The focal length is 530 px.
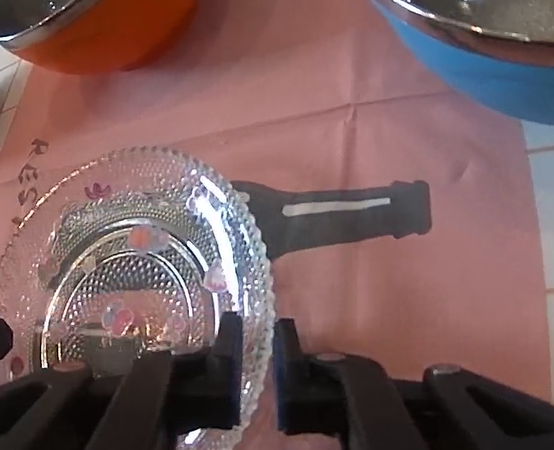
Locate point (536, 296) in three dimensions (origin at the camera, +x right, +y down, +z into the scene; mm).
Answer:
(79, 22, 148)

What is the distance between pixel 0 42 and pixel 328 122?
6.38 inches

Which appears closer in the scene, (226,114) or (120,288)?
(120,288)

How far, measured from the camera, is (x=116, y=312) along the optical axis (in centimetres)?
18.8

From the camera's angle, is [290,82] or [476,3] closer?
[476,3]

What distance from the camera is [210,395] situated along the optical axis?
9.0 cm

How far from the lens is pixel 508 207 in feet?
0.531

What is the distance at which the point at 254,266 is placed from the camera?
16.9cm

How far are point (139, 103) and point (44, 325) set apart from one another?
0.124m

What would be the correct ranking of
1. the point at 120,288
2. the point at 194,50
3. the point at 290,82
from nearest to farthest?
the point at 120,288, the point at 290,82, the point at 194,50

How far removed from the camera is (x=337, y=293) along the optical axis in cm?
17.7

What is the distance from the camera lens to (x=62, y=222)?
0.684 feet

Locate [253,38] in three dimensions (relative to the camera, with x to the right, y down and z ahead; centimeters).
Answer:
(-1.1, -9.0, 24.5)

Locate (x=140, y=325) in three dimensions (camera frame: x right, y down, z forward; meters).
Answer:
(-0.048, 0.036, 0.182)

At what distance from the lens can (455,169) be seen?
17.5 centimetres

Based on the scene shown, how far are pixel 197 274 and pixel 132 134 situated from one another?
10.7 cm

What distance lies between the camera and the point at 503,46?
107 millimetres

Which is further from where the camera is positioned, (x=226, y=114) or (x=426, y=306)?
(x=226, y=114)

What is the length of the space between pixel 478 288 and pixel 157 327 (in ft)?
0.352

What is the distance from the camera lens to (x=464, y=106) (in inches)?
7.20

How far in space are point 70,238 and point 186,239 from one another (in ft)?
0.185

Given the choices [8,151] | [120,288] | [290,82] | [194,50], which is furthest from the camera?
[8,151]

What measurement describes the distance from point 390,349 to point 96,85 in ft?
0.731
